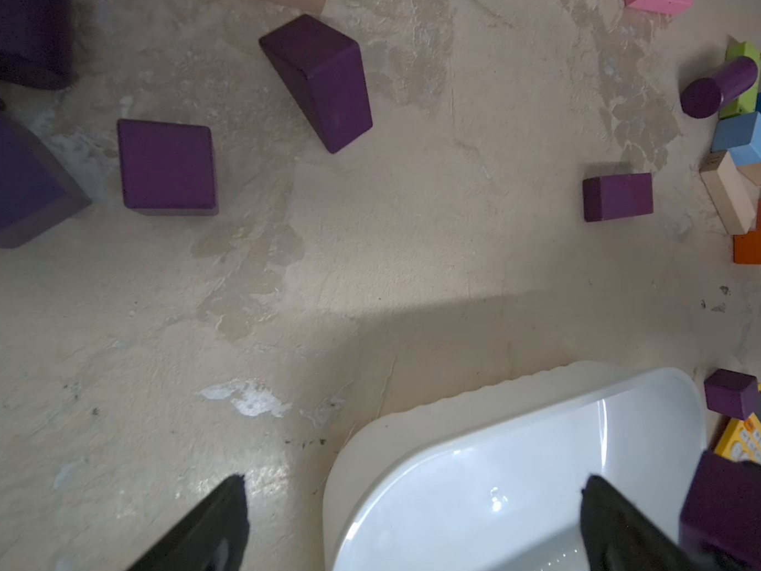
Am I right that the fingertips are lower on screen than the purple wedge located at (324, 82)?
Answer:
yes
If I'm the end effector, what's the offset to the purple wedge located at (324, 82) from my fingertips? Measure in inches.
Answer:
left by 1.6 / up by 3.5 / forward by 4.7
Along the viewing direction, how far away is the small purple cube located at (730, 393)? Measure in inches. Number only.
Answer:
13.2
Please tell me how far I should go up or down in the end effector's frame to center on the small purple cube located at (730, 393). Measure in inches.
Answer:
down by 5.8
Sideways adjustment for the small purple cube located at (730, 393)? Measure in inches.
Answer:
right by 11.2
